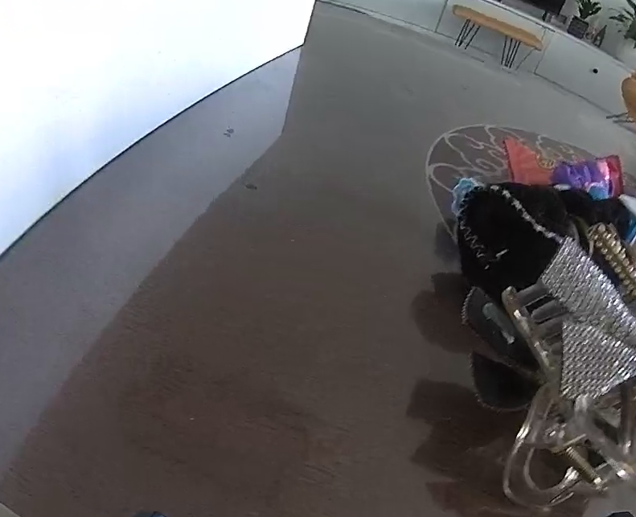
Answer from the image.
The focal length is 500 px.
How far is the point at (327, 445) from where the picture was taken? The point at (327, 445) appears at a camera distance of 133 mm.
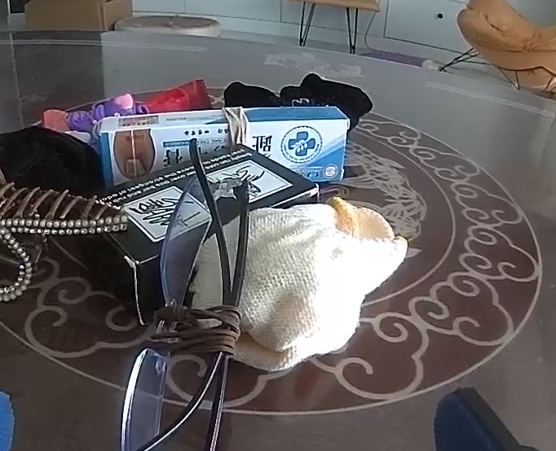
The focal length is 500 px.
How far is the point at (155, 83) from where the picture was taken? The point at (155, 83) appears at a camera distance of 441 mm.
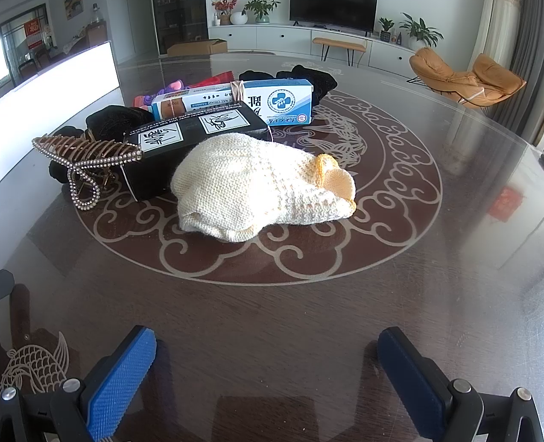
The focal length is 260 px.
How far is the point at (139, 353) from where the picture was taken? The point at (139, 353) appears at a camera distance of 83 mm.
